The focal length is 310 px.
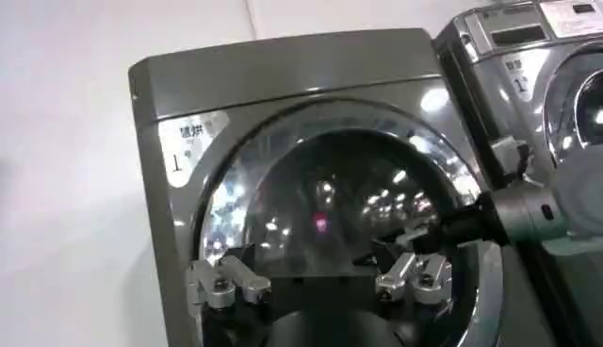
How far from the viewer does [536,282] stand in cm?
57.3

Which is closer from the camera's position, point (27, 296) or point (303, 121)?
point (303, 121)

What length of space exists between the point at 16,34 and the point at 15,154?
0.473 meters

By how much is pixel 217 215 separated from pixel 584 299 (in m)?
0.631

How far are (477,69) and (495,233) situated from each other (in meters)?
0.430

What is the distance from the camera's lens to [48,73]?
1.112 metres

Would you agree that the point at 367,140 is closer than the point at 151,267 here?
Yes

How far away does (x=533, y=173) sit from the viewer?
606 mm

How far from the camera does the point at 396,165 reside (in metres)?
0.579

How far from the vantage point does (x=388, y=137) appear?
0.556 metres

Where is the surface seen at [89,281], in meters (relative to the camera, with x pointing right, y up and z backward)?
(-0.653, -0.317, -0.943)

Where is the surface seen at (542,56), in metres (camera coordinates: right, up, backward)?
(0.526, 0.266, -0.677)

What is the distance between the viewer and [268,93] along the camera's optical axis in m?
0.542

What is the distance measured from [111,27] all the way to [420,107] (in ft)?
4.043

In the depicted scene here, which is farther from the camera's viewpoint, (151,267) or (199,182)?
(151,267)

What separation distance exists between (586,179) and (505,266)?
270 mm

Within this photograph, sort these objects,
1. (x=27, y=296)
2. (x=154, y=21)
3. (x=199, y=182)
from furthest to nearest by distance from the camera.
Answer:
1. (x=154, y=21)
2. (x=27, y=296)
3. (x=199, y=182)

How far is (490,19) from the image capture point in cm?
68.0

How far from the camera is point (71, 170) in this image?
1.029 meters

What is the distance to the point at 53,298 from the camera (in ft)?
2.997

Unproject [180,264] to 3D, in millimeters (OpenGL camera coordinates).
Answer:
(-178, -127, -452)

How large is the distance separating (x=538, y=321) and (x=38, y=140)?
144.0cm

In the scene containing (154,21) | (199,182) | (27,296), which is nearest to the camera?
(199,182)
